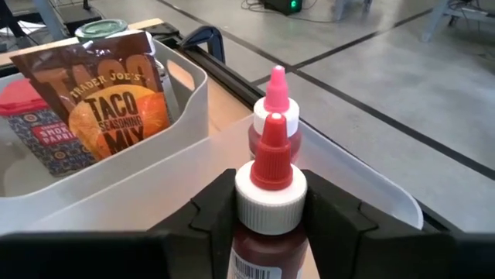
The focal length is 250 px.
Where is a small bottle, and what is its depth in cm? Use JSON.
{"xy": [271, 241], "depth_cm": 9.0}
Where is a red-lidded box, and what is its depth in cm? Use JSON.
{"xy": [42, 131], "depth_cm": 20.7}
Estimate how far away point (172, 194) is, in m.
0.18
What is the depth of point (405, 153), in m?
1.37
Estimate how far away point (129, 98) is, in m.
0.19
